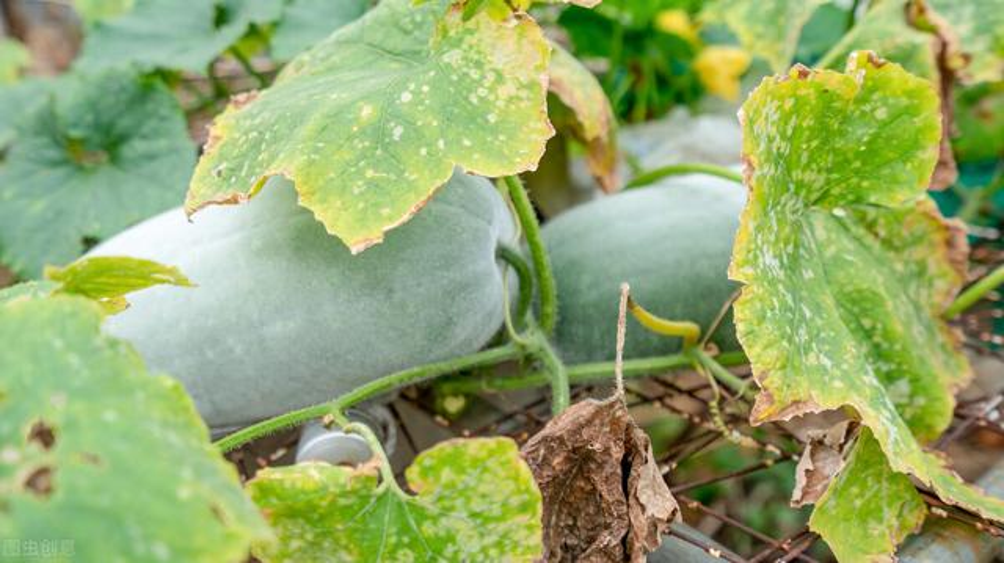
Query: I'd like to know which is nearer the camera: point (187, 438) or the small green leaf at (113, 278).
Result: point (187, 438)
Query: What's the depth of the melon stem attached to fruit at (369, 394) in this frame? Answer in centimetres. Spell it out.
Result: one hundred eighteen centimetres
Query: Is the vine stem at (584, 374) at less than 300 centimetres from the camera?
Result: yes
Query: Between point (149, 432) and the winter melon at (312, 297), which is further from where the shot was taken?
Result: the winter melon at (312, 297)
